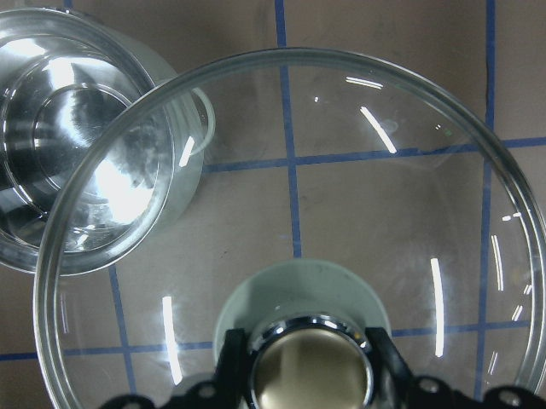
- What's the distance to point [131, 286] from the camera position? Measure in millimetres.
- 516 millimetres
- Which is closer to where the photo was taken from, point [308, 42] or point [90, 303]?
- Point [308, 42]
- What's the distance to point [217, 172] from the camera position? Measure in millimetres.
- 483 millimetres
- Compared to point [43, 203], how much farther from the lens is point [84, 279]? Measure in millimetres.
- 72 millimetres
